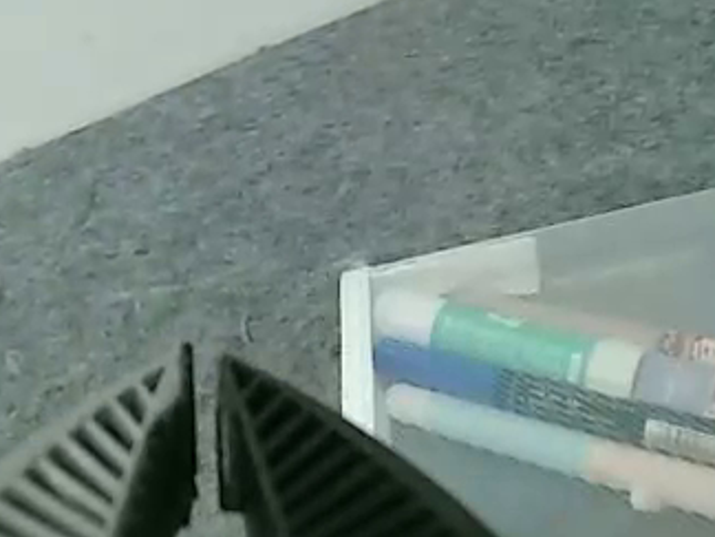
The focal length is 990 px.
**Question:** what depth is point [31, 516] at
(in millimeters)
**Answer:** It's 95 mm away.

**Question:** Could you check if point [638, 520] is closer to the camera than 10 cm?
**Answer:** No

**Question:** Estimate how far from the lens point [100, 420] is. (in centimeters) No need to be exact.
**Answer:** Roughly 11 cm from the viewpoint.

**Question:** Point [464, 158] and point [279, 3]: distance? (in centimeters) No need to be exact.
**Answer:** It's about 17 cm.

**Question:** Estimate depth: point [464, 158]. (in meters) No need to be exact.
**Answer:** I'd estimate 0.32 m.

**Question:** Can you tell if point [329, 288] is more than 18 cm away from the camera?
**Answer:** Yes

